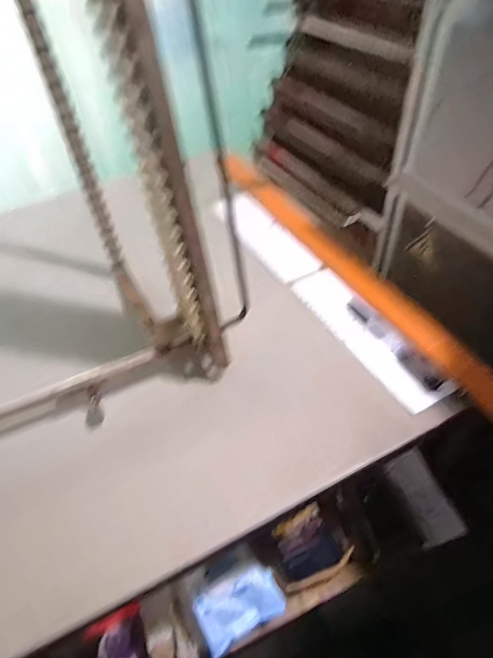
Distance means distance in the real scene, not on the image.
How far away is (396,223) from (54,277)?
442 mm

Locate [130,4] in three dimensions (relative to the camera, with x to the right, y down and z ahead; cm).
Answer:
(-6.6, -18.5, 25.9)

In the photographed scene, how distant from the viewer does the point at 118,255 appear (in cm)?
52.8

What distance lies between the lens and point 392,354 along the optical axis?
0.419 m

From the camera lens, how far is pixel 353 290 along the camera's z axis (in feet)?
1.586

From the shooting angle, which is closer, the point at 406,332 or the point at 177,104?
the point at 177,104

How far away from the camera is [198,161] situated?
0.312 metres

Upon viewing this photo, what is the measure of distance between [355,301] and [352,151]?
1.131 ft

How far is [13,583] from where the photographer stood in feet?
1.762

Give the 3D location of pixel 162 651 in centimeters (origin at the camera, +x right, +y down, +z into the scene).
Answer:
(-9.4, 36.3, 45.3)

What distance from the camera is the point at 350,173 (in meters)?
0.694

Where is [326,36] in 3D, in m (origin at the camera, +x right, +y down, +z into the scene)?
(0.131, -0.474, 0.733)

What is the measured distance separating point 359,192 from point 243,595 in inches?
22.96

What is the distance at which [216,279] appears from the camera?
1.194 ft

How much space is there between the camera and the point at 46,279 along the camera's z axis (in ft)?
1.866

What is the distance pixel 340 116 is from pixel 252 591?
27.61 inches

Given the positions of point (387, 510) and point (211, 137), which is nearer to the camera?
point (211, 137)

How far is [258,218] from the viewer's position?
1.957 ft

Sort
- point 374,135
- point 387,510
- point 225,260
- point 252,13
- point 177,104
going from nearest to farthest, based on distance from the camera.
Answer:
point 177,104
point 225,260
point 387,510
point 374,135
point 252,13

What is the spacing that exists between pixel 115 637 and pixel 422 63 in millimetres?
739

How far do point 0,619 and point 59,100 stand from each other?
615 mm

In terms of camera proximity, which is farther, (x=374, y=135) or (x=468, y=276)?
(x=374, y=135)

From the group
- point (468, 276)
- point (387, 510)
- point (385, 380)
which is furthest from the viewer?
point (387, 510)
